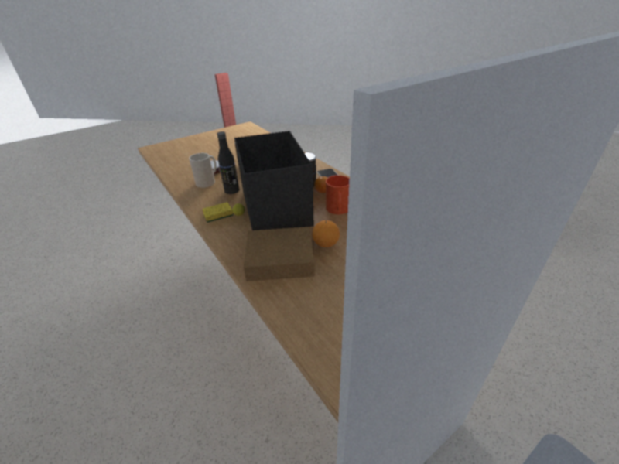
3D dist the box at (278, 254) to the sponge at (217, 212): 14 inches
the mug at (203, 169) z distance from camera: 51 inches
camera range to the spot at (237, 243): 41 inches
